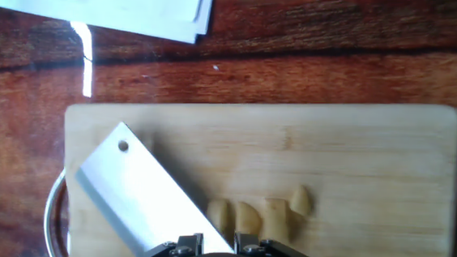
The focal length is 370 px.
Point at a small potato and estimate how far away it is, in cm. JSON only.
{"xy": [248, 217], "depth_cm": 31.1}
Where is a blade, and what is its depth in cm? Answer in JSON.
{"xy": [152, 215], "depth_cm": 29.4}
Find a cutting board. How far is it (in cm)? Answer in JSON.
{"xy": [370, 154], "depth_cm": 29.8}
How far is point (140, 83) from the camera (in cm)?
34.4
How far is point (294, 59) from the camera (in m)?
0.32
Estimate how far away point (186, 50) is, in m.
0.34
